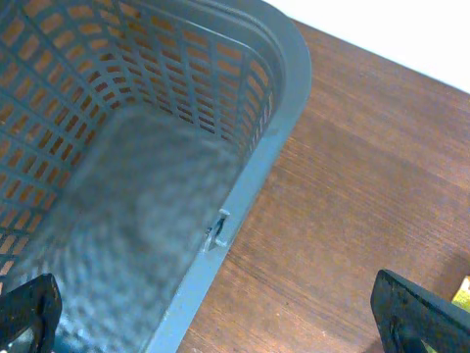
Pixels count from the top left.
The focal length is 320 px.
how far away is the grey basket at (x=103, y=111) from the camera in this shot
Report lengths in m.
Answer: 0.480
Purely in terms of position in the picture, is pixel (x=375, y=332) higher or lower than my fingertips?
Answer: lower
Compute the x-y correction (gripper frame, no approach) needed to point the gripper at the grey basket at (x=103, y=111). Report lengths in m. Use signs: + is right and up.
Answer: (-0.175, -0.049)
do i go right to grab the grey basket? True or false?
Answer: false
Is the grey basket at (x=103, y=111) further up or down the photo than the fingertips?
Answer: up
